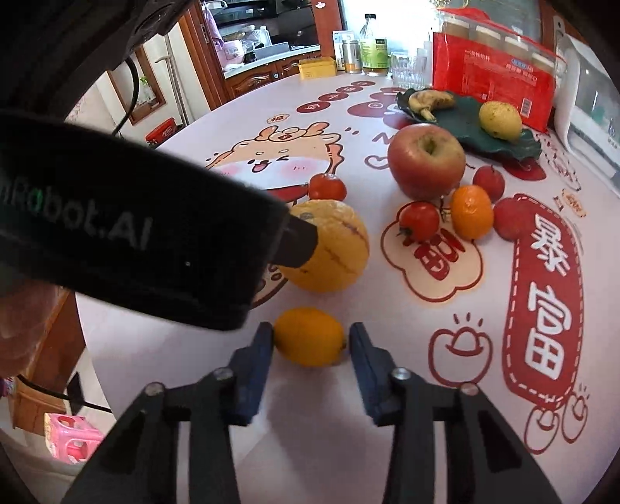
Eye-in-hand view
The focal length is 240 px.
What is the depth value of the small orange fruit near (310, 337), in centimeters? 10.5
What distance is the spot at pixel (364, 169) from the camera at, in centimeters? 20.8
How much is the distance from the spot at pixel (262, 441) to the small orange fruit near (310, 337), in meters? 0.068
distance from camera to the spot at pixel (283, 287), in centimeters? 15.1
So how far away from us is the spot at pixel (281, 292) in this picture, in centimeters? 15.0
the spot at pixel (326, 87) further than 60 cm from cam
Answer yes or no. No
